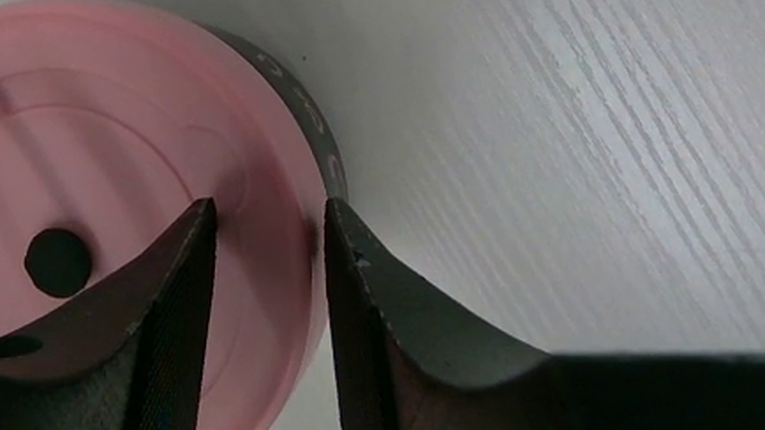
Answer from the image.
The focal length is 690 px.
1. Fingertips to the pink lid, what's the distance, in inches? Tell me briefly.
Roughly 1.5in.
